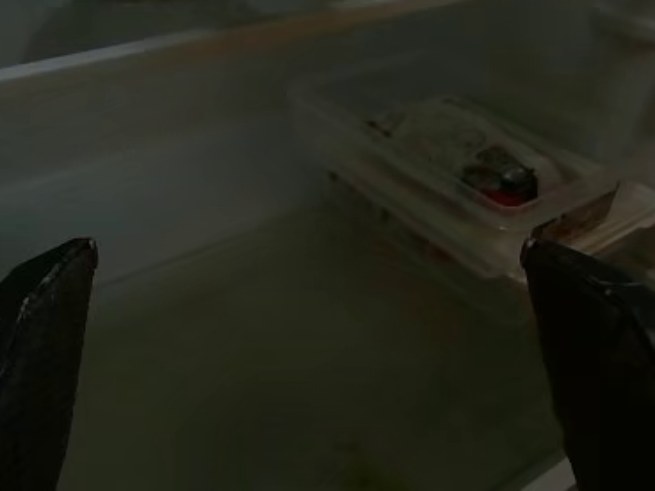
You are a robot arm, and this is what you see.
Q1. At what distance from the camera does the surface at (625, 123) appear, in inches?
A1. 20.0 in.

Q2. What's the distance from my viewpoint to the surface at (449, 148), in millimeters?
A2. 490 mm.

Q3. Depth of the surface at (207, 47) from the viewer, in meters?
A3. 0.257 m.

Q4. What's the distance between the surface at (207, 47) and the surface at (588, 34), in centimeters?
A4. 33.8 cm.

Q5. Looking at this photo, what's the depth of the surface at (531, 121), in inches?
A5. 21.8 in.

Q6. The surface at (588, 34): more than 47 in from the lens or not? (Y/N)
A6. N.

